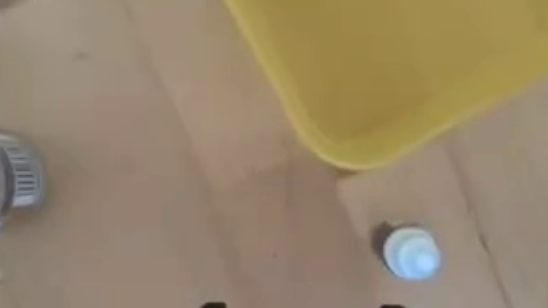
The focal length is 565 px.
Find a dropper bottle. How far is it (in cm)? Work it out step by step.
Position in the image: (409, 251)
Opposite edges: (396, 225), (423, 279)
Apparent span = √((423 − 396)² + (279 − 225)²) = 60 px
Physical span ≈ 2.1 cm
Distance = focal length × physical span ÷ apparent span = 565 × 2.1 ÷ 60 = 19.8 cm
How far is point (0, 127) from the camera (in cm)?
22.7
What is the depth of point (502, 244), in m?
0.223
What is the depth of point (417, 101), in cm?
21.7
